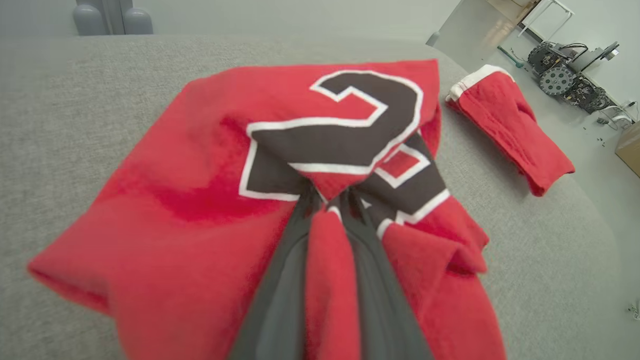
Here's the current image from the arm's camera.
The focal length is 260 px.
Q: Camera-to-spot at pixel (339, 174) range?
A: Roughly 0.08 m
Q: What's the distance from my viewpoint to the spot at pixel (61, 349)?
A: Roughly 0.09 m
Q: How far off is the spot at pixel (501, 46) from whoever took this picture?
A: Roughly 2.20 m
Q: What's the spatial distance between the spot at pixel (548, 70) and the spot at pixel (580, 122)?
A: Roughly 0.46 m
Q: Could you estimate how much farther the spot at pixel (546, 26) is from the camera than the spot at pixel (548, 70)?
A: Roughly 0.87 m
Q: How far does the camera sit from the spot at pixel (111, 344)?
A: Roughly 0.10 m
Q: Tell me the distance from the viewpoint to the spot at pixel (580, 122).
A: Roughly 1.84 m
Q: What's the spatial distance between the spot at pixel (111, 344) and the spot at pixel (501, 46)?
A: Roughly 2.97 m
